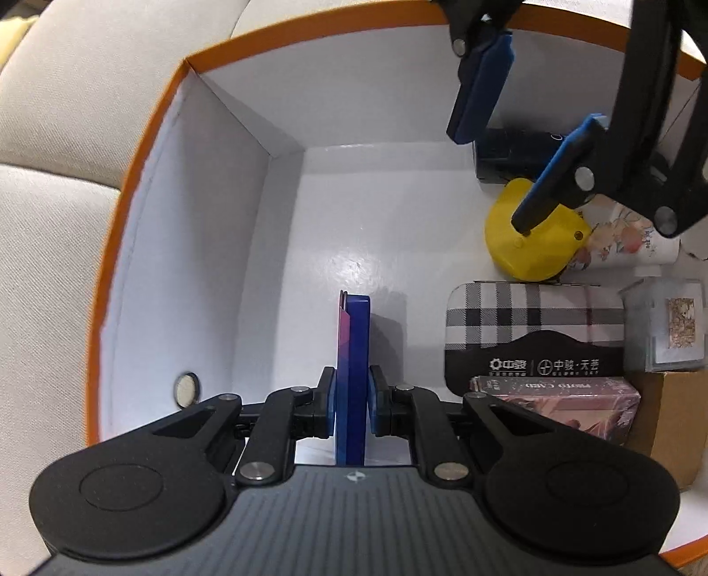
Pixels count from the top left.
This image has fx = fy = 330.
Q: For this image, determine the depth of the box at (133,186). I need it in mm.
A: 125 millimeters.
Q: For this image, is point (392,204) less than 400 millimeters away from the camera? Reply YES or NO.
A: YES.
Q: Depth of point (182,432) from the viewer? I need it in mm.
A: 74 millimeters.
